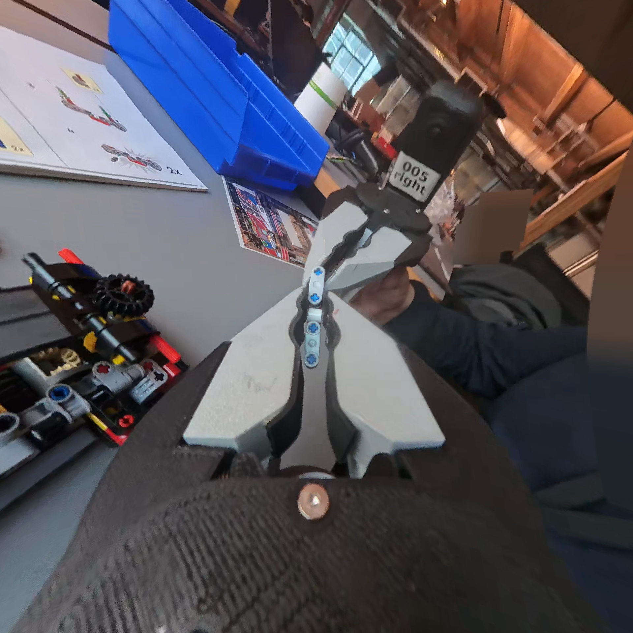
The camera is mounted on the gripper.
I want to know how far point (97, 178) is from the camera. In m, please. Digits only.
0.212
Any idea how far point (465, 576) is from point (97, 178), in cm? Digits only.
30.1
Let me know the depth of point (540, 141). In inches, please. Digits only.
188.0
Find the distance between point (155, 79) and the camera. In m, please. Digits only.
0.355
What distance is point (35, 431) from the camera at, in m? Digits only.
0.093
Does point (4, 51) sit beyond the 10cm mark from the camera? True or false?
true
